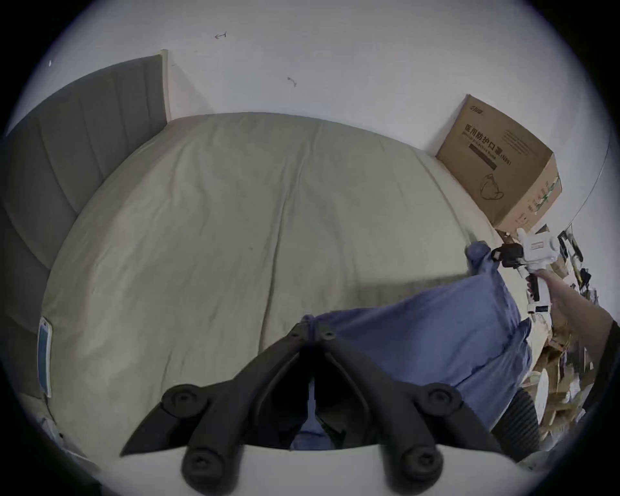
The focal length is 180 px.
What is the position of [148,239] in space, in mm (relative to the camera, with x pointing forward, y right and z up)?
(223, -264, 16)

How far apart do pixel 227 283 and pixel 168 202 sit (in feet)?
0.708

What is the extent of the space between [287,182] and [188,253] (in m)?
0.234

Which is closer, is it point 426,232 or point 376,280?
point 376,280

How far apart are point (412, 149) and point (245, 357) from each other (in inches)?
43.13

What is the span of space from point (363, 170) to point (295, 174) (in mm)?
198

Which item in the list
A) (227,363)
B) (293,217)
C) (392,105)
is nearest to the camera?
(227,363)

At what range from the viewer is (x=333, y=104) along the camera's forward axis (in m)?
0.676

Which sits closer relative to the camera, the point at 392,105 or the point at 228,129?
the point at 228,129

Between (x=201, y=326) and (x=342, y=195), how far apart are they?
341 millimetres

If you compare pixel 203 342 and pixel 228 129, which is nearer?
pixel 203 342

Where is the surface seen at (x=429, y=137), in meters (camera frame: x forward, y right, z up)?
(0.795, 0.699, 0.655)

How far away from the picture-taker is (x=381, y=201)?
39.0 cm

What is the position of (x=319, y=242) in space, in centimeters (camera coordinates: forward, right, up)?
(28.4, 1.5, 0.9)

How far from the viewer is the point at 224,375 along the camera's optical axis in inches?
6.04

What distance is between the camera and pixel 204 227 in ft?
0.848

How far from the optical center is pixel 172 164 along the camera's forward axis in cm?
34.7

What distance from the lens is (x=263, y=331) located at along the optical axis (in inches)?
7.59

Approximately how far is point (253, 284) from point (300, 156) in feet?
1.193

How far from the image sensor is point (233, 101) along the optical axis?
0.609 metres

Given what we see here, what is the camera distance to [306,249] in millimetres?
271

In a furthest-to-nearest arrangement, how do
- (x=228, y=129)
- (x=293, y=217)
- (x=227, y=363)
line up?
(x=228, y=129) > (x=293, y=217) > (x=227, y=363)

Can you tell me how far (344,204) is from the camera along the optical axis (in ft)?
1.160
